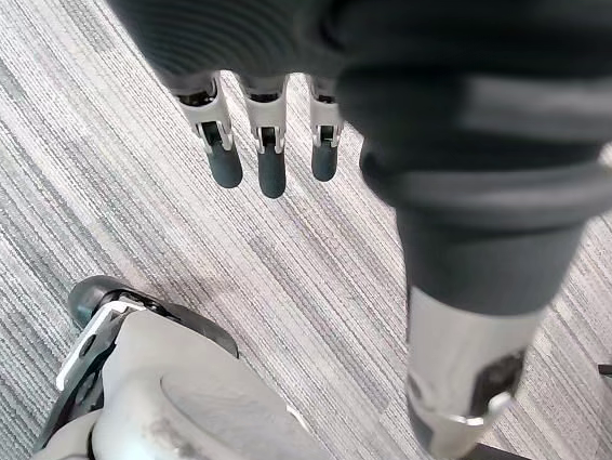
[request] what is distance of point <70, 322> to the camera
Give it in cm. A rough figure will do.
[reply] 41
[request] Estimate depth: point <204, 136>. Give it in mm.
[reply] 135
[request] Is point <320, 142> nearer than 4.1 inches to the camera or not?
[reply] Nope.
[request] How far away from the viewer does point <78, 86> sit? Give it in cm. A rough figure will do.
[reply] 46
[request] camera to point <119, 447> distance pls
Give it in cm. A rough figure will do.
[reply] 8
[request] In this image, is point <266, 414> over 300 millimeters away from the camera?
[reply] Nope.
